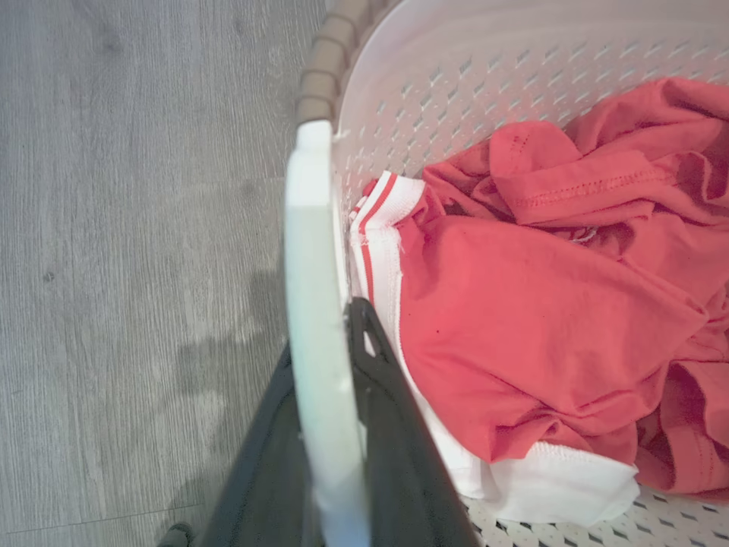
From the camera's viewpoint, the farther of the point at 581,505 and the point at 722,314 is the point at 722,314.
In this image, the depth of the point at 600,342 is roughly 6.8 inches.
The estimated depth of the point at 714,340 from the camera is 8.1 inches.
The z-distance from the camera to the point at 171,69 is 15.0 inches.
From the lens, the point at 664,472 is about 7.3 inches away.
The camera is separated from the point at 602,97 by 7.0 inches.
